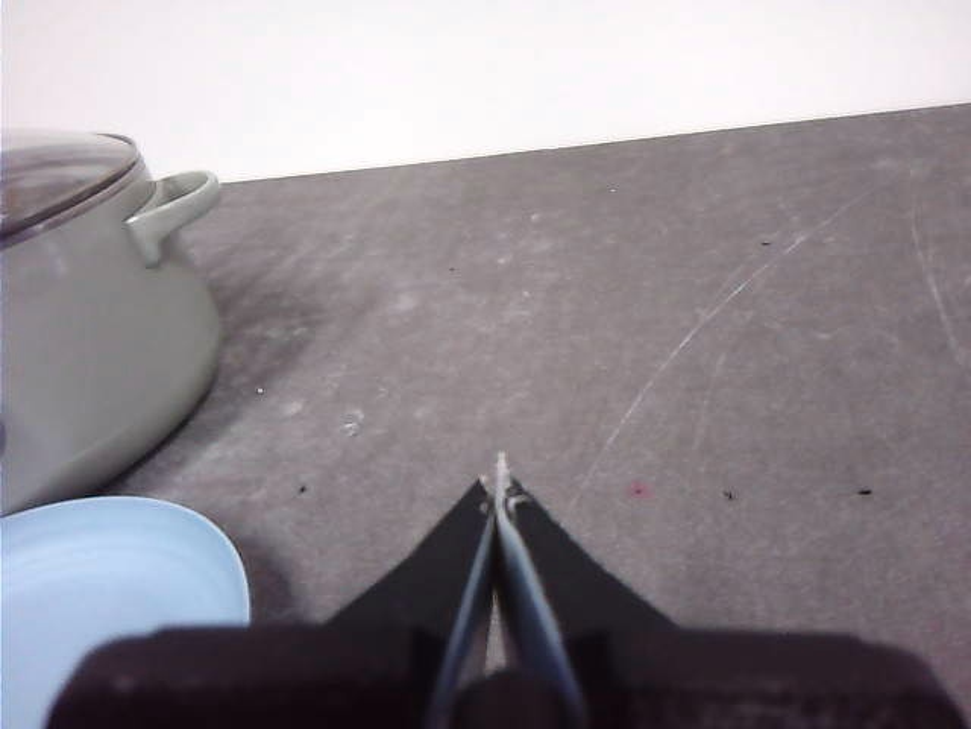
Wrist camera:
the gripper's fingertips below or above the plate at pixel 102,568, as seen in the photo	above
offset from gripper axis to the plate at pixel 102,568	left by 17.0 cm, down by 11.8 cm
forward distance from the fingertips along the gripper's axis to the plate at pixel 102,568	13.0 cm
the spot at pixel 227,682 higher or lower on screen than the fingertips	lower
